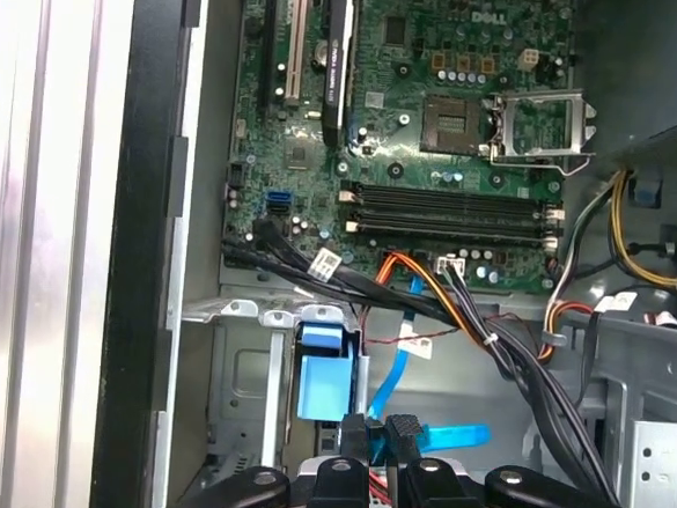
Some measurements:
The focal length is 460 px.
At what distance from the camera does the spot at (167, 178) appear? 6.9 in
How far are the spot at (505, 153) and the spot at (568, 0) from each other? 5.1 in
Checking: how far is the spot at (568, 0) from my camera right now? 13.4 in
